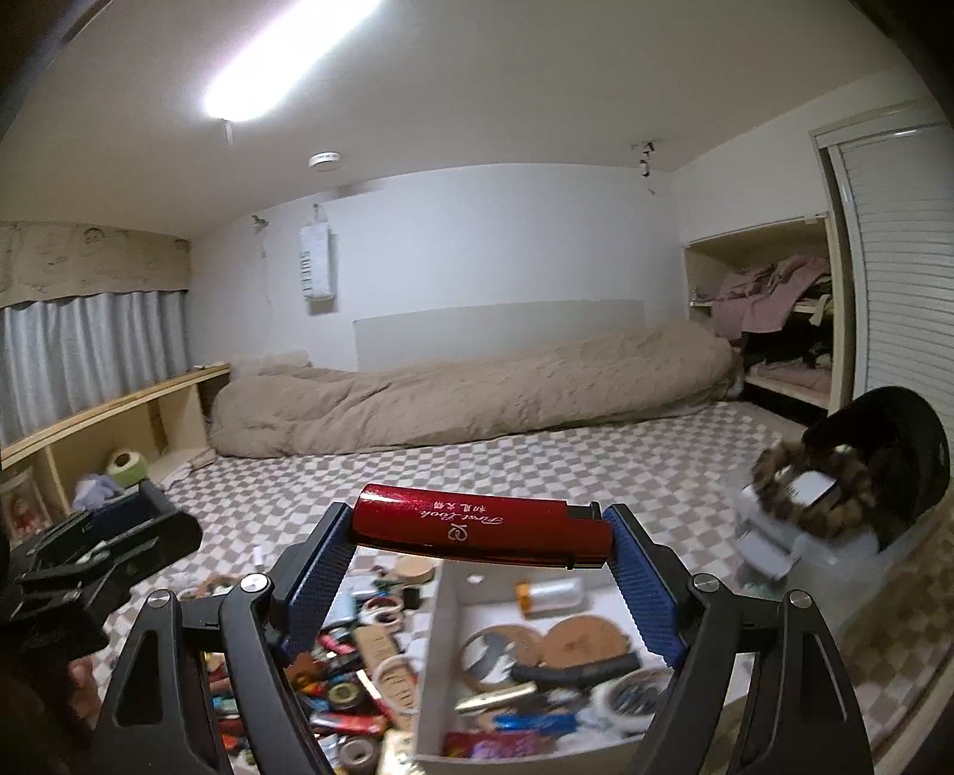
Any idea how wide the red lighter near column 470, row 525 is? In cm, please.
2 cm
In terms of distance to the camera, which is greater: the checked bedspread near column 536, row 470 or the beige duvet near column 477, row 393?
The beige duvet
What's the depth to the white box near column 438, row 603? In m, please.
0.35 m
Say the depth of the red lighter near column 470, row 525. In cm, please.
10 cm
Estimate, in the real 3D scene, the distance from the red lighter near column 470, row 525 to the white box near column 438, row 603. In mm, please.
300 mm
